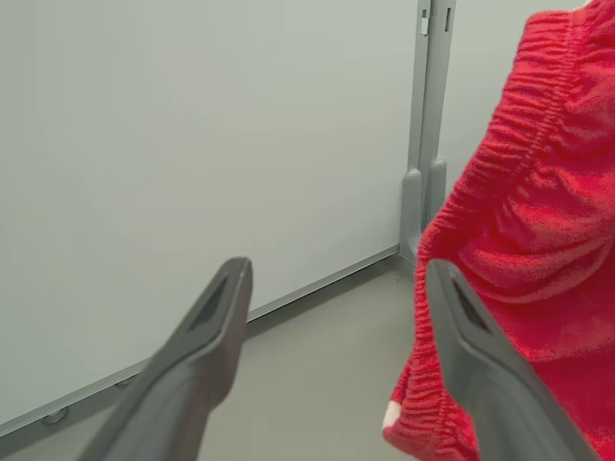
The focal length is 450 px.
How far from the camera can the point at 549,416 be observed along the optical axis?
0.196ft

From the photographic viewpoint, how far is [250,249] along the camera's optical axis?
0.682m

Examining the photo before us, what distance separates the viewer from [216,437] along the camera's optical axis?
629mm

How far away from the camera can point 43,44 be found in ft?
1.423

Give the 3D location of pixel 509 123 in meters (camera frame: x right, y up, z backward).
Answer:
(0.067, 0.036, -0.145)

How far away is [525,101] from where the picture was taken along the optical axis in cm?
14.1

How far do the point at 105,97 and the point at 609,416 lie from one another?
0.512m

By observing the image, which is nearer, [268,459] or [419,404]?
[419,404]

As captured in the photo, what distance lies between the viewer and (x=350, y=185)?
743 mm

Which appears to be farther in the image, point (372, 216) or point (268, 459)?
point (372, 216)

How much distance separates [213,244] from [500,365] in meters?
0.596

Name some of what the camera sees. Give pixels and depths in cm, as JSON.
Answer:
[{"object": "hanging garment", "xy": [608, 208], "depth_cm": 12.5}]

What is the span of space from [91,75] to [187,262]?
268 millimetres

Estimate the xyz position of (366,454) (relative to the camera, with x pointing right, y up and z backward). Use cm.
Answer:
(8.1, -31.0, -59.2)

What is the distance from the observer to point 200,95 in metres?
0.541

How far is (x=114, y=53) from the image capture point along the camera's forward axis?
47.1 centimetres

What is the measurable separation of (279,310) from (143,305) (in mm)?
292

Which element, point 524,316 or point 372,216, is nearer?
point 524,316
